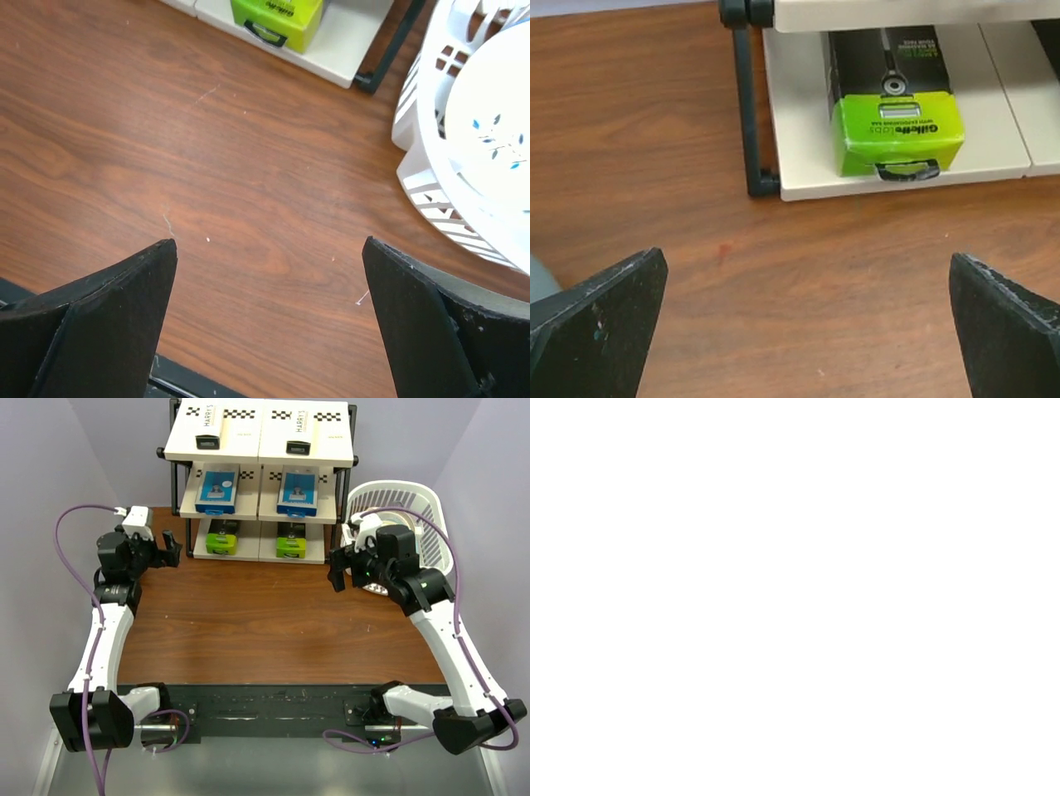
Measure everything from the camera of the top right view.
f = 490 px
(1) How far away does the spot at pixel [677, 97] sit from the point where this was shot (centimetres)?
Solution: Maybe 48.7 cm.
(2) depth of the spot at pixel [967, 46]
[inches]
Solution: Roughly 19.3 in.
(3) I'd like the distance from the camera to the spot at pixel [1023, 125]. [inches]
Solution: That's 17.7 in.
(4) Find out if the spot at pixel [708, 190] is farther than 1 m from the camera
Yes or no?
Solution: No
